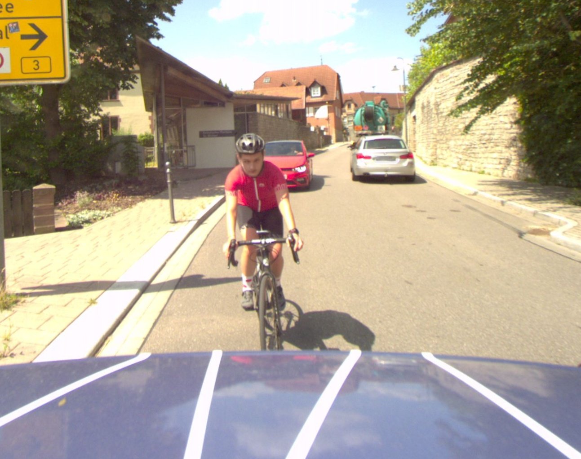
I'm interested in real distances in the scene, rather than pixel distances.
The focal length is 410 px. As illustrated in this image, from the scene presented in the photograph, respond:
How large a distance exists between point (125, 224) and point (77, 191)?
5.34 metres

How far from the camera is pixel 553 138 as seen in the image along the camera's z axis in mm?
10582

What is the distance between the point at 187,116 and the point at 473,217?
1348 cm

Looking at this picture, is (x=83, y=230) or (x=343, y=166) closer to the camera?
(x=83, y=230)

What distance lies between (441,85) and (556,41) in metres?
8.66

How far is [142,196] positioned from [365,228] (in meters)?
6.05

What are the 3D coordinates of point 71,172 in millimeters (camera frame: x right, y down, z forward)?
(-7263, -1760, 12374)

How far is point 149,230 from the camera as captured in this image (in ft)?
23.1

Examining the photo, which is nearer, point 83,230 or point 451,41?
point 83,230

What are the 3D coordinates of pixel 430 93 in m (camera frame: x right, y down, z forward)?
(6.09, -6.13, 18.91)

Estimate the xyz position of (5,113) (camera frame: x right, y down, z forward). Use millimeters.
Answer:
(-19779, -7680, 24501)

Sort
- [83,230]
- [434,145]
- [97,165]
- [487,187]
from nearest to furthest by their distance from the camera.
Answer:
[83,230] < [487,187] < [97,165] < [434,145]

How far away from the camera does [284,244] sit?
2.77 metres

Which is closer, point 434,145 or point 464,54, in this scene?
point 464,54

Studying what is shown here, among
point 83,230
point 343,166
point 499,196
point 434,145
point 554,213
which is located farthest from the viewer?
point 343,166

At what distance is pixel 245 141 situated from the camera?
75.4 ft

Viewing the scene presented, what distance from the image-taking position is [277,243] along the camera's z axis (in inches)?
109

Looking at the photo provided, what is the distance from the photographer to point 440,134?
56.8ft

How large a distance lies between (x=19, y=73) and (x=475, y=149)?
47.3 feet

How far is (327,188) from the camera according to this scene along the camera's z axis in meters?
12.9

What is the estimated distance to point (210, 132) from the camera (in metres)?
18.8

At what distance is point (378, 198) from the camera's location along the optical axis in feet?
36.3

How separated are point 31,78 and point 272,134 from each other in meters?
22.7
